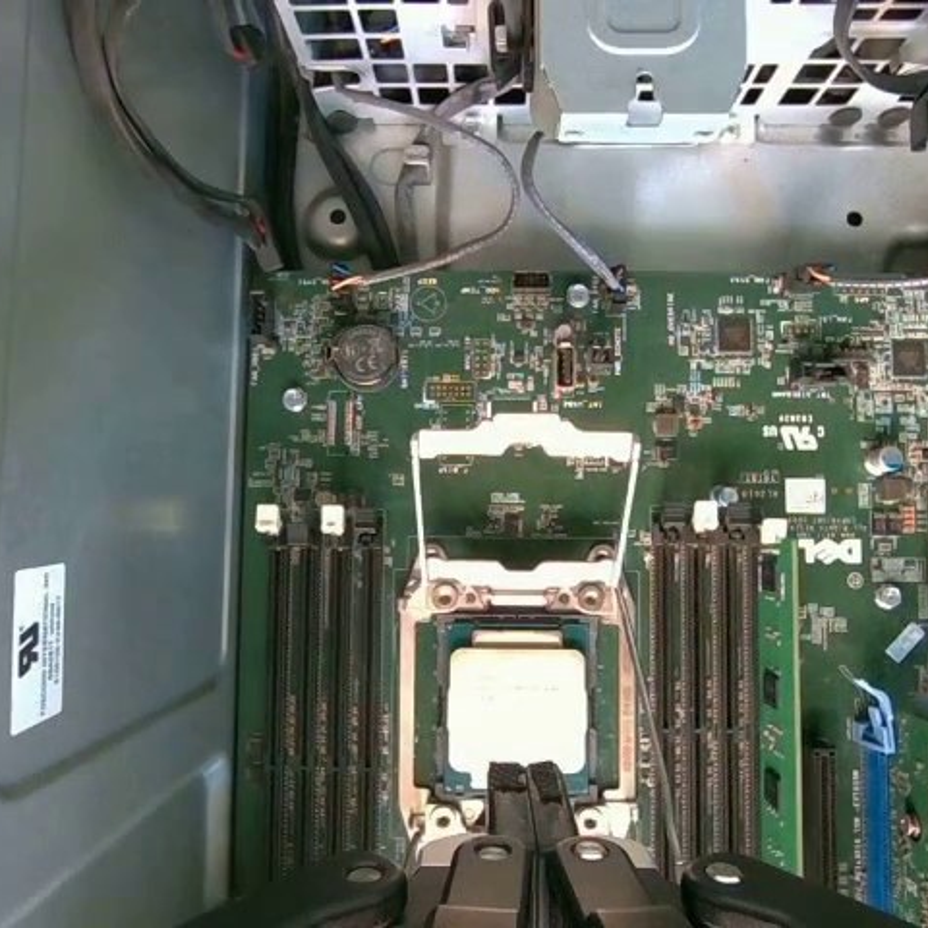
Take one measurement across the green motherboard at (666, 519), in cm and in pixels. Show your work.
True span ≈ 19.3 cm
Edge pixels: (666, 273), (666, 867)
Span in the image = 867 − 273 = 594 px
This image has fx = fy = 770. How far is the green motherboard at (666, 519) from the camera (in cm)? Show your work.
Distance from the camera = focal length × true span / span in the image = 770 × 19.3 / 594 = 25.0 cm
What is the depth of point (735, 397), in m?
0.254
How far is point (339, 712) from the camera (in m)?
0.246
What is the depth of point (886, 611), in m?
0.247
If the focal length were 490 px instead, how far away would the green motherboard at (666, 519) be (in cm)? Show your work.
Distance from the camera = focal length × true span / span in the image = 490 × 19.3 / 594 = 15.9 cm
